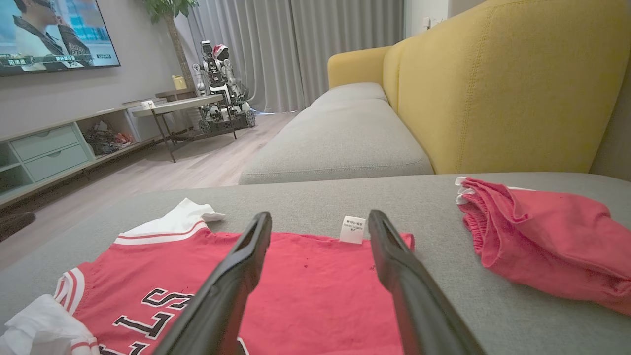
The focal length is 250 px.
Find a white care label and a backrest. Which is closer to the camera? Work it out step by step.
White care label: at (351, 234), depth ~ 28.0 cm
Backrest: at (511, 73), depth ~ 44.8 cm
Comparison: 28.0 < 44.8
Closer to the camera: white care label
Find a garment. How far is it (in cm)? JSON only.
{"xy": [550, 242], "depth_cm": 19.0}
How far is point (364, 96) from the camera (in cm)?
155.1
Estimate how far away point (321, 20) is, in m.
3.255
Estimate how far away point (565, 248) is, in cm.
19.1
